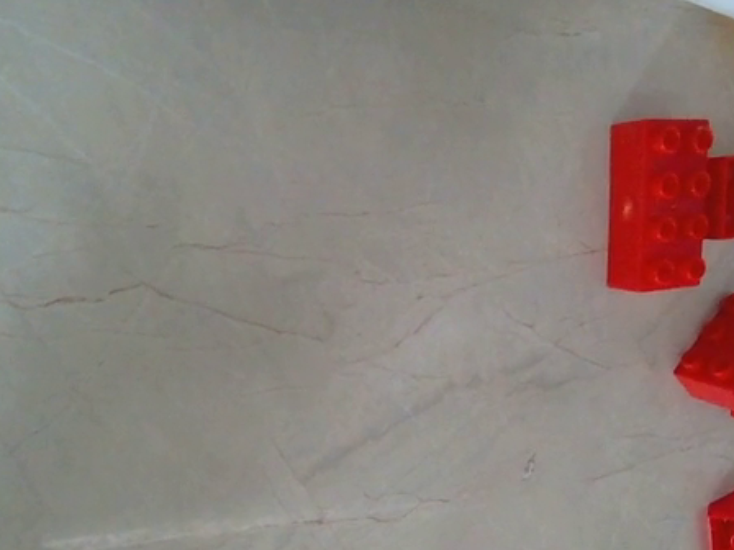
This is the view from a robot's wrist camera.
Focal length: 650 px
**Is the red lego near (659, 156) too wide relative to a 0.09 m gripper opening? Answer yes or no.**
No

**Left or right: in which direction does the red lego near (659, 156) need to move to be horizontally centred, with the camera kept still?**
Left

